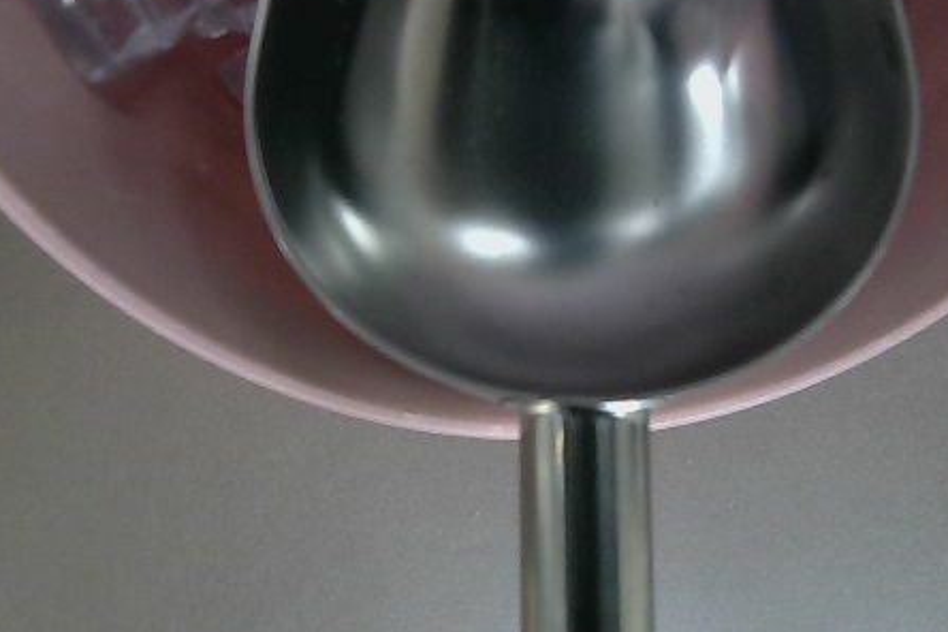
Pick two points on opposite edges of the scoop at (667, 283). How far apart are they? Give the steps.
Physical size ≈ 7.6 cm
Opposite edges: (341, 320), (871, 261)
Size in the image = sqrt((871 - 341)^2 + (320 - 261)^2) = 533 px
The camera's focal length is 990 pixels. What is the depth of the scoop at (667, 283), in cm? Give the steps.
Depth = focal length * physical size / size in the image = 990 * 7.6 / 533 = 14.1 cm
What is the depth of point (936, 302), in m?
0.170
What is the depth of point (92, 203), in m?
0.150
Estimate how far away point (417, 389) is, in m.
0.168
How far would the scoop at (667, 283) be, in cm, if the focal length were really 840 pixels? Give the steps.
Depth = focal length * physical size / size in the image = 840 * 7.6 / 533 = 12.0 cm
